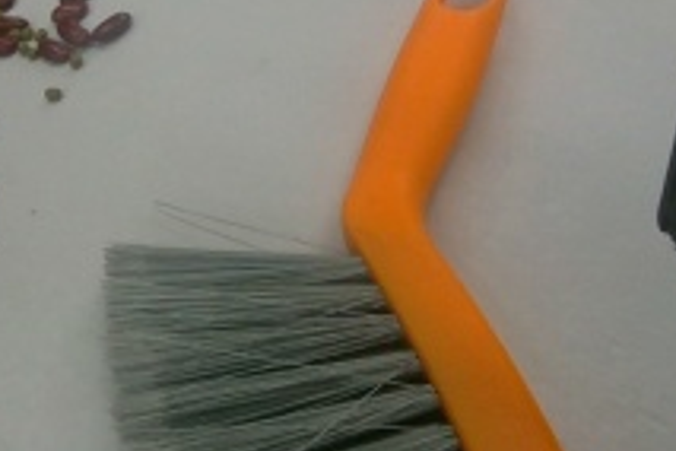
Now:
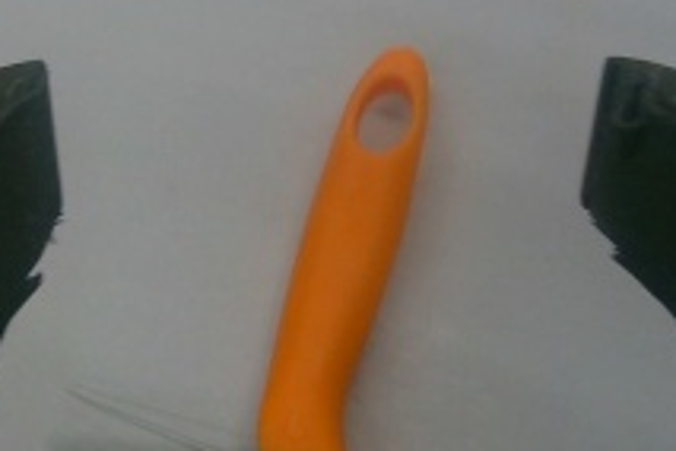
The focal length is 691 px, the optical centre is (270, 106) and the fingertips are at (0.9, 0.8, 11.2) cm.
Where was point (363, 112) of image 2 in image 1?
out of view
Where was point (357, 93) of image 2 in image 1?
out of view
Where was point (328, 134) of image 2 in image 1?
[416, 3]
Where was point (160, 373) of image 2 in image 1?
[245, 194]
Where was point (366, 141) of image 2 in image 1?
[452, 4]
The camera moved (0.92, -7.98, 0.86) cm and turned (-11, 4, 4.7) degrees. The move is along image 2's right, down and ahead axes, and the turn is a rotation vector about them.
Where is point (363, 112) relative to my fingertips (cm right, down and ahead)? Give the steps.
Match in image 1: out of view, so can't triangulate
Depth by eye ≈ 19.8 cm
Right of the camera = (x - centre x) × depth / focal length = (363 - 270) × 19.8 / 691 = 2.7 cm
Down from the camera = (y - centre y) × depth / focal length = (112 - 106) × 19.8 / 691 = 0.2 cm
From the fingertips = (right, down, depth) - fingertips = (2.7, 0.2, 19.8) - (0.9, 0.8, 11.2) = (1.8, -0.6, 8.6) cm
Is that point where the fingertips would close? no
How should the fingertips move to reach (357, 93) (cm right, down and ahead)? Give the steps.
Match in image 1: out of view, so can't triangulate
Depth by eye ≈ 19.5 cm
Right of the camera = (x - centre x) × depth / focal length = (357 - 270) × 19.5 / 691 = 2.5 cm
Down from the camera = (y - centre y) × depth / focal length = (93 - 106) × 19.5 / 691 = -0.4 cm
From the fingertips = (right, down, depth) - fingertips = (2.5, -0.4, 19.5) - (0.9, 0.8, 11.2) = (1.6, -1.2, 8.3) cm
Is that point where the fingertips would close? no
